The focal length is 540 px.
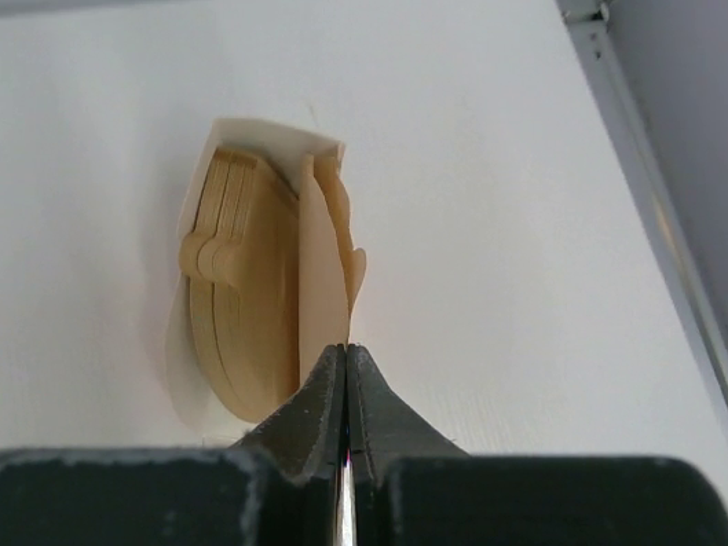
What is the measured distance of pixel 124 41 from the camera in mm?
348

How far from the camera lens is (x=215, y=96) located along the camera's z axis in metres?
0.352

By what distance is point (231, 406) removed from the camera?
0.880ft

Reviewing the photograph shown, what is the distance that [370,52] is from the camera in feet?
1.272

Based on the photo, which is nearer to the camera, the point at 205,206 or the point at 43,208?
the point at 205,206

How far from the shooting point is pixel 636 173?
0.438m

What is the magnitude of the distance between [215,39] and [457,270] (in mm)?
224

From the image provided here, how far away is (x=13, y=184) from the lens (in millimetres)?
308

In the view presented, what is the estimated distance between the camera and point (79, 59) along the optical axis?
0.338 m

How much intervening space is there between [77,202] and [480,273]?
10.05 inches

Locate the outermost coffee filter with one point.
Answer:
(325,260)

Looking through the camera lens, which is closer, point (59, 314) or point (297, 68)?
point (59, 314)

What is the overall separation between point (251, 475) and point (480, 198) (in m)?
0.360

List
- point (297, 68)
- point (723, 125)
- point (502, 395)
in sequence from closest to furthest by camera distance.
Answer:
point (502, 395), point (297, 68), point (723, 125)

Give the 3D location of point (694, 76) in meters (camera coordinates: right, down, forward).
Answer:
(0.255, -0.152, 0.425)

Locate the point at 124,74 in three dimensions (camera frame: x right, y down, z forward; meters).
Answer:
(-0.152, -0.126, 0.342)

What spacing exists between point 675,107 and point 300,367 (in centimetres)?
38.0

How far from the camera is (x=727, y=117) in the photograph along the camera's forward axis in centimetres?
40.7
